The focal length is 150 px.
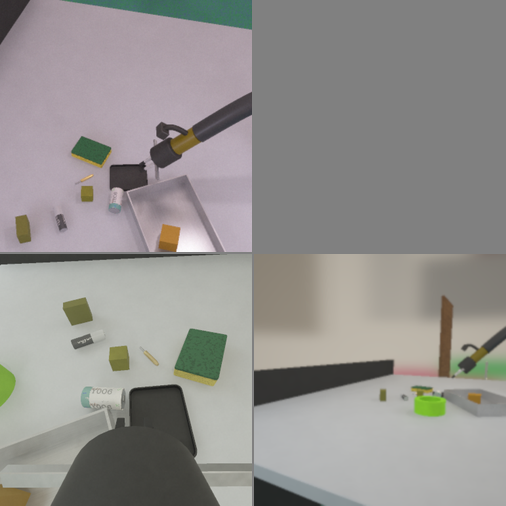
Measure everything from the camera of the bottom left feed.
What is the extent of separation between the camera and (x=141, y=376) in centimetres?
26.7

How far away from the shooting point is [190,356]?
24.4 centimetres

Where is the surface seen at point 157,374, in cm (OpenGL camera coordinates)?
(5.5, 0.9, -26.3)

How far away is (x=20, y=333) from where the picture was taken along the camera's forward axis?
15.73 inches

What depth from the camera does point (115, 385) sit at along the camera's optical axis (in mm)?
266

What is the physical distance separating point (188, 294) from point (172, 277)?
0.11 m

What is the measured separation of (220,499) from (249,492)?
3.3cm

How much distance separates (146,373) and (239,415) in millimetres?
153

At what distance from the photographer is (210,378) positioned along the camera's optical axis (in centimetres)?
22.0

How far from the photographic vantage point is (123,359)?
25.5cm

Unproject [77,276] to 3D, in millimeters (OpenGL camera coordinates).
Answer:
(-171, 373, -551)

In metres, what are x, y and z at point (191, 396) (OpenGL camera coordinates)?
(0.103, -0.025, -0.231)

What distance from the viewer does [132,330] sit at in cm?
34.0

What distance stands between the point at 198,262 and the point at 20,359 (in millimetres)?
591

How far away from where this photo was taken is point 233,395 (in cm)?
22.1

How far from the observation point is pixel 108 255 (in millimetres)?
588
